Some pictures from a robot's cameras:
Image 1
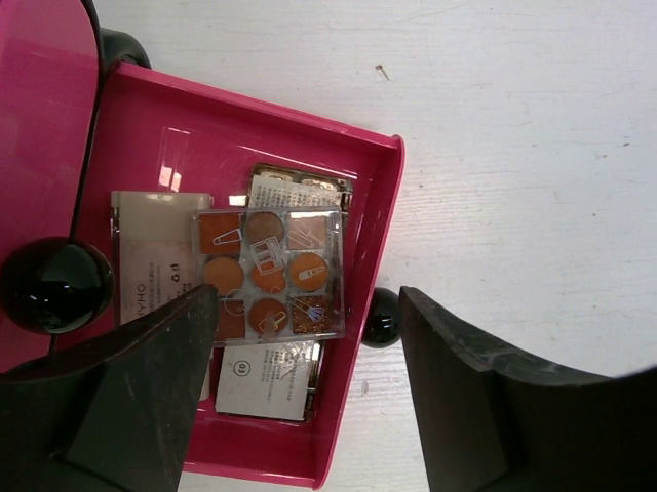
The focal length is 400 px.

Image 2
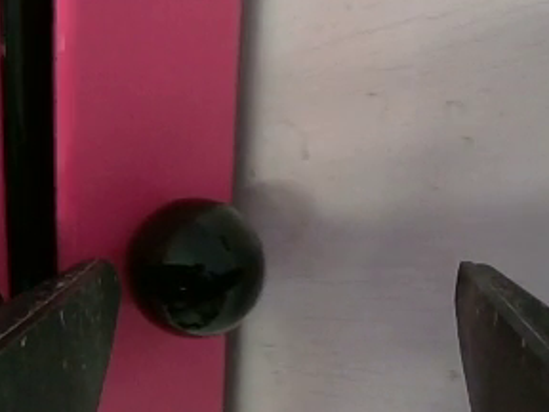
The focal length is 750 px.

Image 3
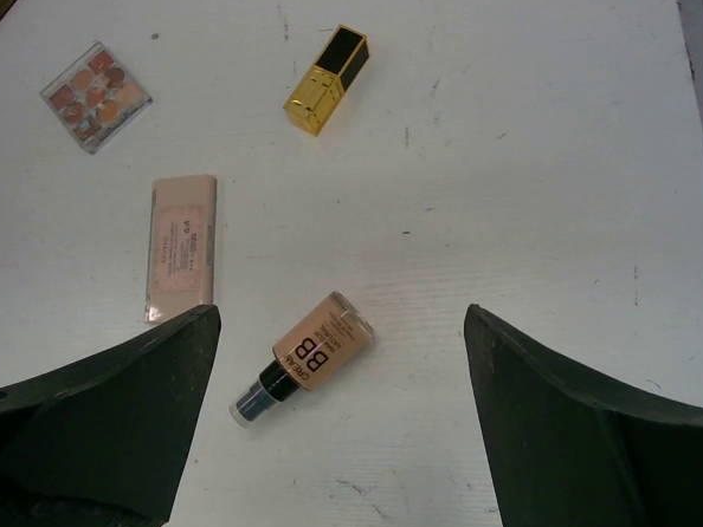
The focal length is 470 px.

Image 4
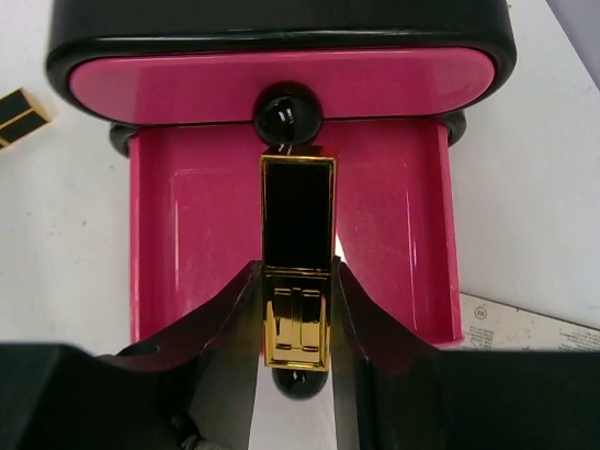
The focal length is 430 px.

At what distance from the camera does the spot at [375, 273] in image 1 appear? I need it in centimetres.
Approximately 19.1cm.
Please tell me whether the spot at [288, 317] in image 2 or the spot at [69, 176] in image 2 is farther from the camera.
The spot at [288, 317] in image 2.
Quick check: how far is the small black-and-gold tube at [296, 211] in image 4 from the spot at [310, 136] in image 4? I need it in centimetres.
Approximately 5.9cm.
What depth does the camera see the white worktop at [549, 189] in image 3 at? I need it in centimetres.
Approximately 29.6cm.
